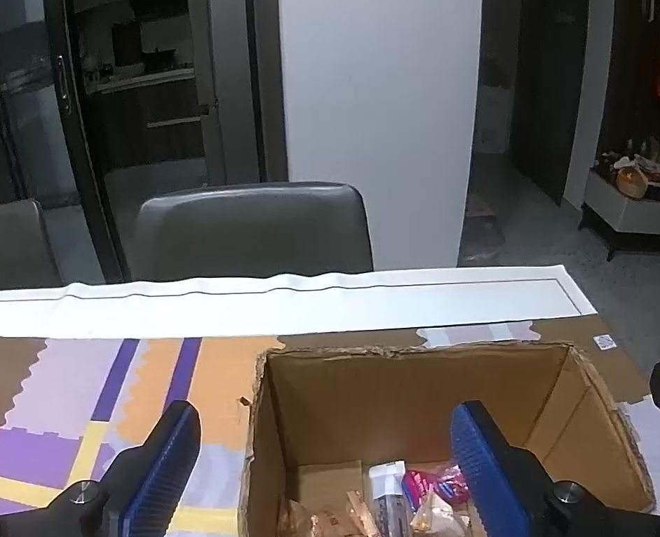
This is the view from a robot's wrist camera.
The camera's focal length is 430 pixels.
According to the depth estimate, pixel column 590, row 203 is 2.13 metres from the camera.
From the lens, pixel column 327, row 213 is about 0.65 metres away.
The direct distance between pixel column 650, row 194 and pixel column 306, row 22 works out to 1.91 metres.
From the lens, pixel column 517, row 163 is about 3.19 metres away.
